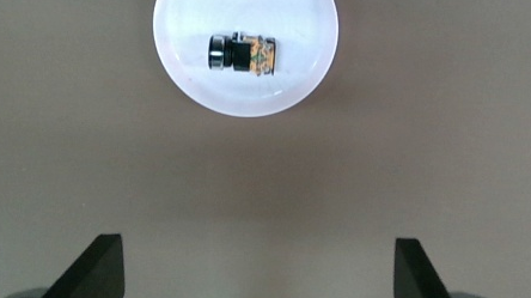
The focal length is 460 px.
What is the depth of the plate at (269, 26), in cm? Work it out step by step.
Real size ≈ 18.4 cm
Edge pixels: (153, 26), (337, 26)
Size in the image = 337 − 153 = 184 px
Depth = focal length × real size ÷ size in the image = 460 × 18.4 ÷ 184 = 46.0 cm
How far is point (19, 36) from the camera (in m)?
0.480
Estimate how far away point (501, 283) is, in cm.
59.6
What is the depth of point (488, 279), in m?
0.593
